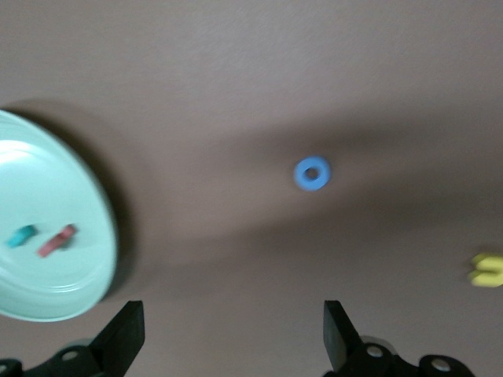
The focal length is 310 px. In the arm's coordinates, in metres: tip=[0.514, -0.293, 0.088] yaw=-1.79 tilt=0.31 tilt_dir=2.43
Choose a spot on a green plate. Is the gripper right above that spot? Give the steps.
Green plate: at (49, 190)
Spot straight below the gripper: (257, 227)
Error right in the image ≈ -0.180 m
Error up in the image ≈ 0.029 m
Image right, in the arm's axes = (cos(yaw), sin(yaw)) = (cos(-1.79), sin(-1.79)) = (-0.217, -0.976)
Image up, in the arm's axes = (-sin(yaw), cos(yaw)) = (0.976, -0.217)
Move = error right * image right + error up * image up = -0.180 * (-0.217, -0.976) + 0.029 * (0.976, -0.217) = (0.067, 0.169) m
Goal = tip + move = (0.514, -0.293) + (0.067, 0.169) = (0.581, -0.124) m
Distance to move = sqrt(0.067^2 + 0.169^2) = 0.182 m
Lined up (within 0.02 m)? 0.182 >= 0.02, so no
